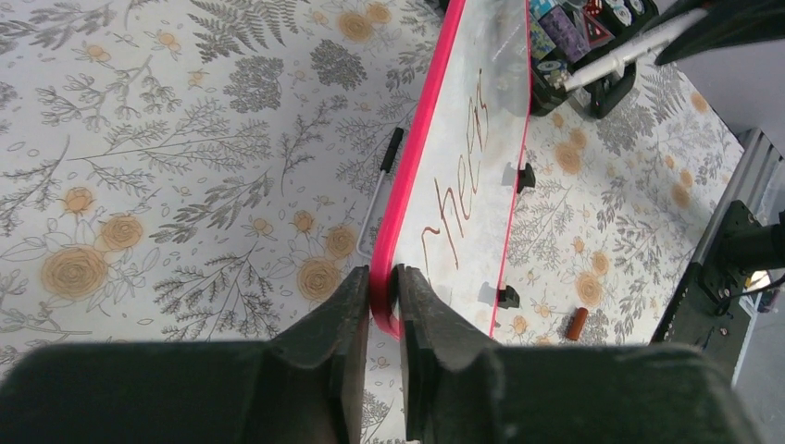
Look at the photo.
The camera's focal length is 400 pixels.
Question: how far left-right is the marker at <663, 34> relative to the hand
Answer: Right: 5.7 inches

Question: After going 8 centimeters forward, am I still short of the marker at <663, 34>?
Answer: Yes

